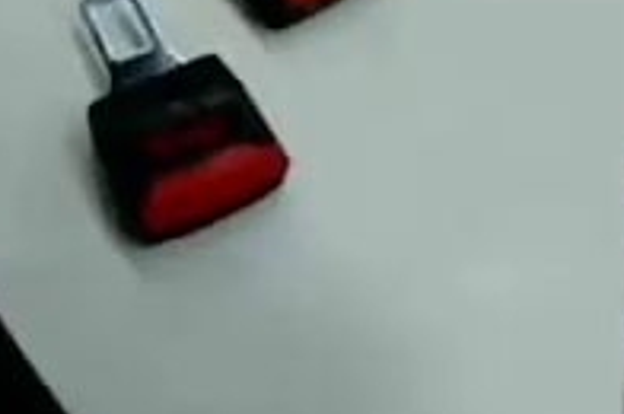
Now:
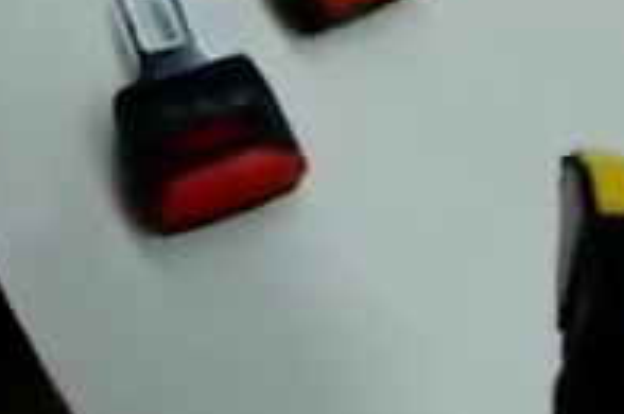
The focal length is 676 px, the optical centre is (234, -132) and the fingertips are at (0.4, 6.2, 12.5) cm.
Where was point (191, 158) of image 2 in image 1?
[170, 163]
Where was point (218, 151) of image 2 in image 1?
[197, 153]
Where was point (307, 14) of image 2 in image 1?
[272, 9]
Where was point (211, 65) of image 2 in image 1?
[182, 68]
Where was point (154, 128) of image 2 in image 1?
[130, 137]
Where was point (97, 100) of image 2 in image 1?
[70, 114]
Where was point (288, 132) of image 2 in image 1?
[265, 128]
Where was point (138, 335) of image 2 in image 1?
[136, 348]
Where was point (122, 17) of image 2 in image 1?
[88, 30]
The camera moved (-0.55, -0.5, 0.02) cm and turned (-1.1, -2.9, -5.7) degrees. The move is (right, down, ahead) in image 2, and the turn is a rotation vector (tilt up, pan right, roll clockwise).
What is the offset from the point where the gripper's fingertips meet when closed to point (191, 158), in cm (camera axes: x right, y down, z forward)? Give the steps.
Same point in image 1: (170, 163)
Lens distortion: large, but it mostly cancels out here
With the camera's turn undone = (170, 163) rotated by (1.1, 2.9, 5.7) degrees = (177, 140)
Disparity in y = 140 − 158 = -18 px
Pixels from centre = 140 − (-132) = 272 px
Depth = (focal length × move down − pixels from centre × move ahead) ÷ disparity = (676 × (-0.5) − 272 × 0.02) ÷ (-18) = (-338 − 5.44) ÷ (-18) = -343.44 ÷ (-18) = 19.1 cm
Right of the camera ≈ -1.3 cm
Down from the camera ≈ 8.8 cm
Offset = (right, down, depth) − fingertips = (-1.3, 8.8, 19.1) − (0.4, 6.2, 12.5) = (-1.7, 2.6, 6.6) cm
If I closed now, would that point be between the fingertips? no
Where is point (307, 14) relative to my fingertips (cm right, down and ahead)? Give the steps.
Same point in image 1: (272, 9)
Lens distortion: too large to triangulate
Depth ≈ 23.6 cm
Right of the camera = (x − centre x) × depth ÷ focal length = (307 − 234) × 23.6 ÷ 676 = 2.5 cm
Down from the camera = (y − centre y) × depth ÷ focal length = (14 − (-132)) × 23.6 ÷ 676 = 5.1 cm
Offset = (right, down, depth) − fingertips = (2.5, 5.1, 23.6) − (0.4, 6.2, 12.5) = (2.1, -1.1, 11.1) cm
If I closed now, would that point be between the fingertips? no
